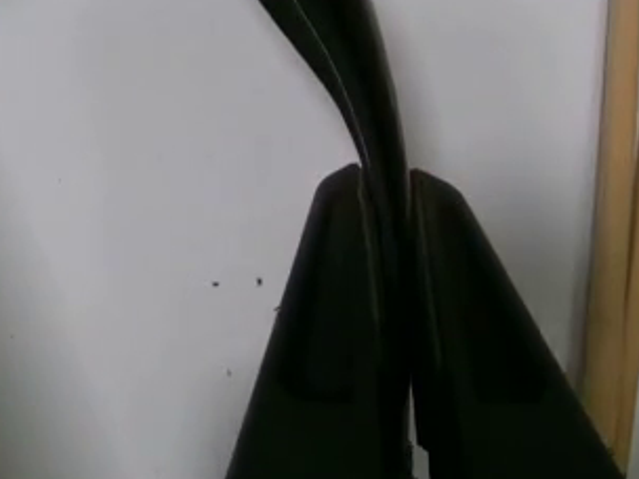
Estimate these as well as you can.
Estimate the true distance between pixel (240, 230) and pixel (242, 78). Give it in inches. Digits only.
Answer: 1.5
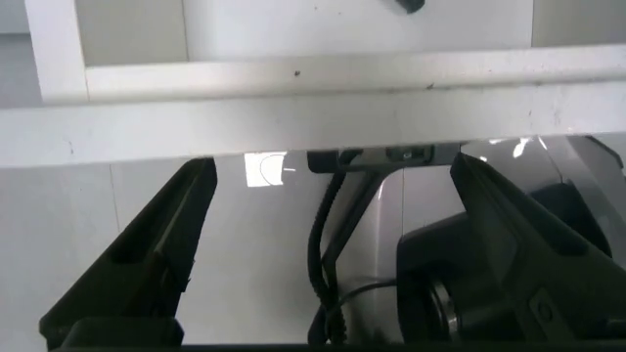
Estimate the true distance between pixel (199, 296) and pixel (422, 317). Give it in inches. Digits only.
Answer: 16.8
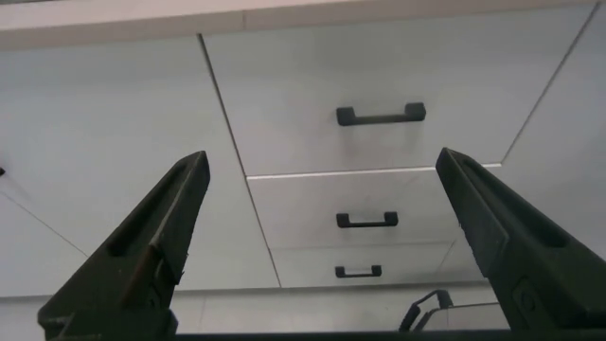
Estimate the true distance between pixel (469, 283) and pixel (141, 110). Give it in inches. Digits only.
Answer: 35.9
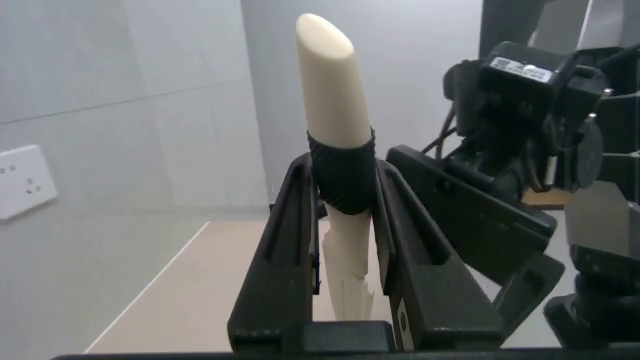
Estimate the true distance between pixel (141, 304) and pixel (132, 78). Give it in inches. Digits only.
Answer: 19.3
